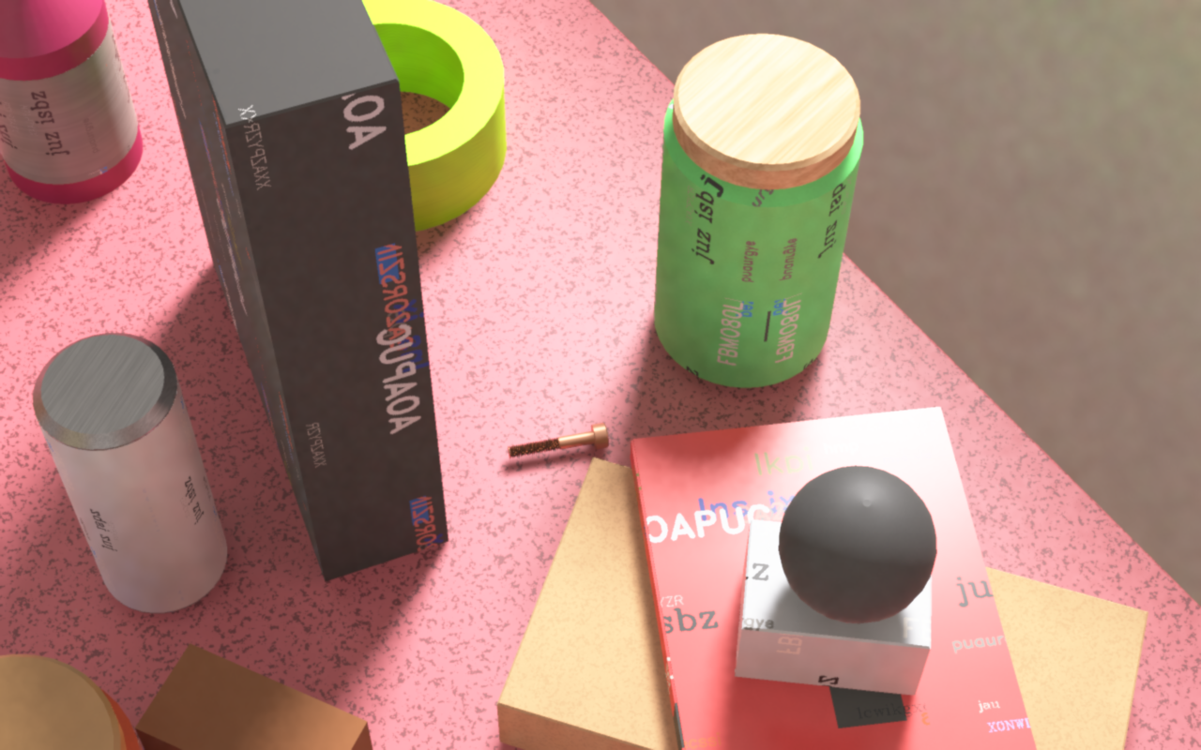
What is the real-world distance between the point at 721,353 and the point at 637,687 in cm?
17.1

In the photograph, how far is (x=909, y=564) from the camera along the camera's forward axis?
66.4 cm

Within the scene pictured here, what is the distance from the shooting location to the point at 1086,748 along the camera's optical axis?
0.73 meters

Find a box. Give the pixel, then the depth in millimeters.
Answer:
(316, 257), 643 millimeters

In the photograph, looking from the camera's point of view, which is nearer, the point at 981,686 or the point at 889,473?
the point at 889,473

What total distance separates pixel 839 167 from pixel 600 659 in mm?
219

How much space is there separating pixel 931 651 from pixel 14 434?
0.41 metres

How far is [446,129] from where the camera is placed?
0.90 m

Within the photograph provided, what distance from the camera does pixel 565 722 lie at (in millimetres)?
736

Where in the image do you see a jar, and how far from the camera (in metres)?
[754, 208], 0.763 metres

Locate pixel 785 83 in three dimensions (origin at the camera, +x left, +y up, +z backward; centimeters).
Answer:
(-7.5, 11.8, -77.4)

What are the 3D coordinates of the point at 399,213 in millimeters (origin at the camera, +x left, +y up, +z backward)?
(68, 54, -641)

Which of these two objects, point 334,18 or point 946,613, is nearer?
point 334,18

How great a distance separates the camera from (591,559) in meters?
0.78

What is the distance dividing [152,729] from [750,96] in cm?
33.9

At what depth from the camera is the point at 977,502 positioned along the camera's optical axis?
2.749ft

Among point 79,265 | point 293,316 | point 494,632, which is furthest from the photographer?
point 79,265

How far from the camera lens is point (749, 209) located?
30.08 inches

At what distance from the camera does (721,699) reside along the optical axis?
0.73 m
